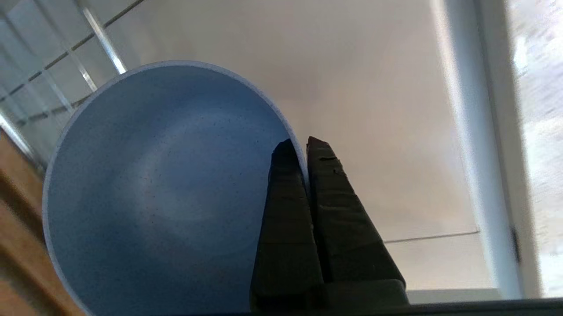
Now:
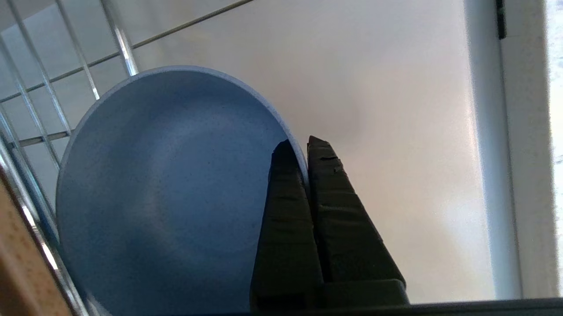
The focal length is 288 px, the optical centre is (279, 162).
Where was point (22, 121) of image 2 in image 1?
[33, 109]
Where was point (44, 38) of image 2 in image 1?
[28, 28]
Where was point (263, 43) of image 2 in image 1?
[220, 0]
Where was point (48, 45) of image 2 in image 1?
[33, 35]
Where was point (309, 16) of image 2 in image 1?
out of view
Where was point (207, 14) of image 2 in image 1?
out of view
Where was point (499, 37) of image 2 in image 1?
out of view
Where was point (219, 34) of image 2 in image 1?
out of view
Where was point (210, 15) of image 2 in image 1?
out of view
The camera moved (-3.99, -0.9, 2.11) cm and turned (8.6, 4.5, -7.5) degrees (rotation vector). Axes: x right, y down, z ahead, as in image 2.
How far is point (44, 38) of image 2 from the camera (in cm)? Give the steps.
Same point in image 1: (28, 28)
Lens distortion: small
Corrected for the turn = (28, 28) rotated by (-8.6, -4.5, 7.5) degrees = (22, 38)
Shift in x = 22 - 44 = -22 px
Pixels from centre = 22 - 279 = -257 px
Depth = (focal length * move right - pixels from centre * move ahead) / shift = (288 * (-3.99) - (-257) * 2.11) / (-22) = (-1149.12 - (-542.27)) / (-22) = -606.85 / (-22) = 27.6 cm
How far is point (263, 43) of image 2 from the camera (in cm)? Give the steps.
Same point in image 1: (220, 0)
Lens distortion: small
Corrected for the turn = (220, 0) rotated by (-8.6, -4.5, 7.5) degrees = (219, 44)
Shift in x = 219 - 263 = -44 px
Pixels from centre = 219 - 279 = -60 px
Depth = (focal length * move right - pixels from centre * move ahead) / shift = (288 * (-3.99) - (-60) * 2.11) / (-44) = (-1149.12 - (-126.6)) / (-44) = -1022.52 / (-44) = 23.2 cm
